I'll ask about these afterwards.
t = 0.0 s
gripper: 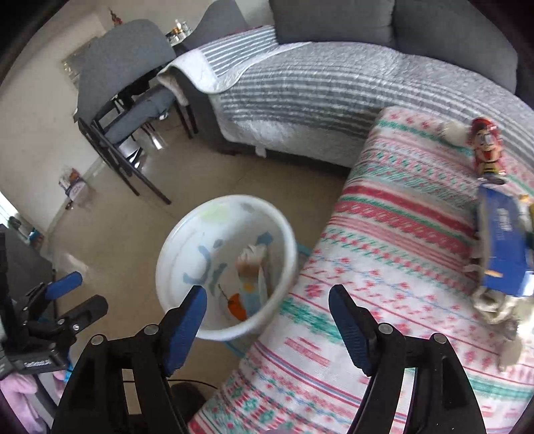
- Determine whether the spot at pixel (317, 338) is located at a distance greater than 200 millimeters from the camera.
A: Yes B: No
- B
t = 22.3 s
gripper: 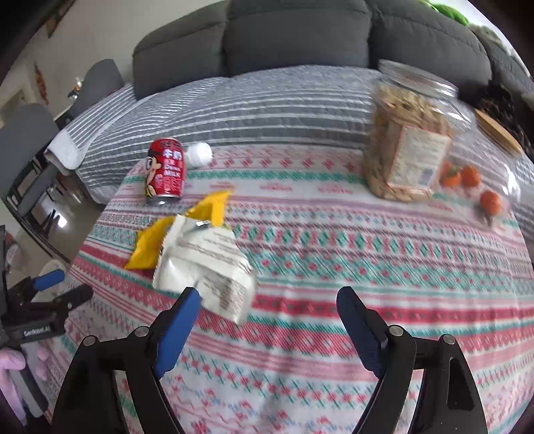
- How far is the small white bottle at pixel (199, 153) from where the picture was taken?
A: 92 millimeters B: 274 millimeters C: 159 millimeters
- B
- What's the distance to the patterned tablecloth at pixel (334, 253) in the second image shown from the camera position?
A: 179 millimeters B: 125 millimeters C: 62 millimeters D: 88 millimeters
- A
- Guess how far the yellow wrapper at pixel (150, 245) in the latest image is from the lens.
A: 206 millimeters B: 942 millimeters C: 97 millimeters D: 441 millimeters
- A
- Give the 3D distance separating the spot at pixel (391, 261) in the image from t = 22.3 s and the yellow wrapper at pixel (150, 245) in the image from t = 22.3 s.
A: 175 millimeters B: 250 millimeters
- B
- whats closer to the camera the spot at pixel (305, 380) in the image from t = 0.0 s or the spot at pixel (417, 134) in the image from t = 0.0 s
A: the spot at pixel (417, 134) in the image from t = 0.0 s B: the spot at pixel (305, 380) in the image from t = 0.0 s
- B
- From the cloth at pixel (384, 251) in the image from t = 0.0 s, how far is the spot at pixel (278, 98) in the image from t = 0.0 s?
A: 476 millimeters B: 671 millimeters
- A
